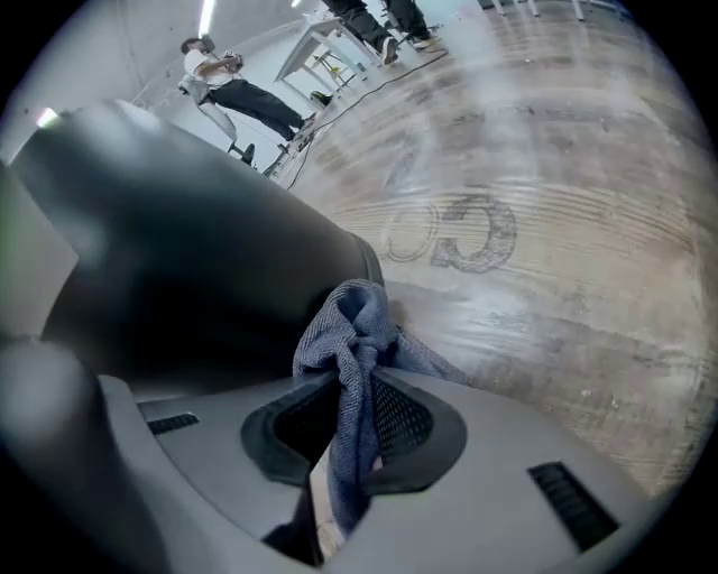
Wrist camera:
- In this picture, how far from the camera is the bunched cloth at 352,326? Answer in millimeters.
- About 107 millimeters.
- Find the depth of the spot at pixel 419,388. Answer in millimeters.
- About 73 millimeters.
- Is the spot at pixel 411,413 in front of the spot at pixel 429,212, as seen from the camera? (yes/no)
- Yes.
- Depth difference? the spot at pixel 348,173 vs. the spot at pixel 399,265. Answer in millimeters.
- About 139 millimeters.
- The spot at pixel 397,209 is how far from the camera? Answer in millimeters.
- About 165 millimeters.
